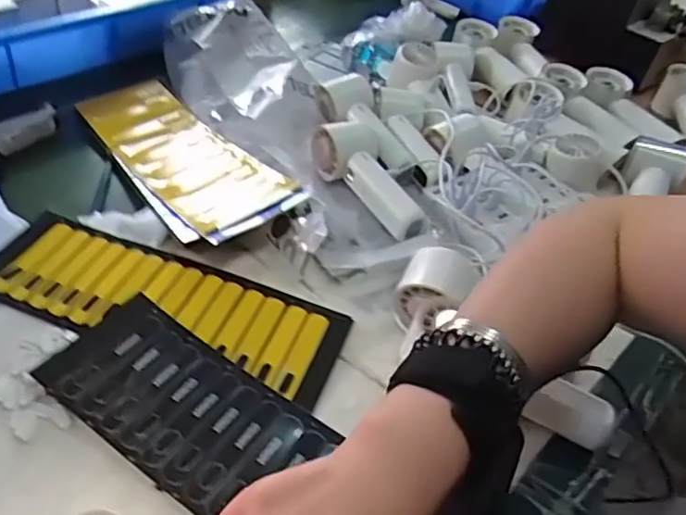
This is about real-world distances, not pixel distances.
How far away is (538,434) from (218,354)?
0.824ft

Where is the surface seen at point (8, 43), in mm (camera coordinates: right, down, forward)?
(-400, -257, 717)

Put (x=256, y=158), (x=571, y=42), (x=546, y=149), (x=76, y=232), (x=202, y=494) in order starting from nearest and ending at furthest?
(x=202, y=494) → (x=76, y=232) → (x=256, y=158) → (x=546, y=149) → (x=571, y=42)

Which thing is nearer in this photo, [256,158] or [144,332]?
[144,332]

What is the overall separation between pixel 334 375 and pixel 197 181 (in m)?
0.253

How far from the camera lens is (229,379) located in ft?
1.516

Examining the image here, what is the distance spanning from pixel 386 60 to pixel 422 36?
0.318 feet

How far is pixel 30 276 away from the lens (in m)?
0.521

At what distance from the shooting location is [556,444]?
47.3cm

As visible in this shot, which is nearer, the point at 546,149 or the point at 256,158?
the point at 256,158

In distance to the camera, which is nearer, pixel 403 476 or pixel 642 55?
pixel 403 476

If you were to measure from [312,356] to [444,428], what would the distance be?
0.200 metres

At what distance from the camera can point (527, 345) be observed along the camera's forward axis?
0.373 metres

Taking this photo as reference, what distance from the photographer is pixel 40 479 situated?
0.387 metres

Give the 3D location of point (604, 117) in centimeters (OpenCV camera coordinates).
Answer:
(33.7, -18.1, 81.7)

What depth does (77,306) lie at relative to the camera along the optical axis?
0.495 m

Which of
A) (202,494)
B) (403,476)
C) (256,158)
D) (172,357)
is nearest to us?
(403,476)

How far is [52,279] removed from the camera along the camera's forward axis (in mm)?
520

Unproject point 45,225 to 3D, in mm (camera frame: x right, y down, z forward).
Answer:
(-277, -30, 561)

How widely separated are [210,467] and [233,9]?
2.186ft

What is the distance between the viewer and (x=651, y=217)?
0.361 m

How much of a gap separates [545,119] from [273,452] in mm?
505

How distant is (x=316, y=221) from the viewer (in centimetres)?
55.4
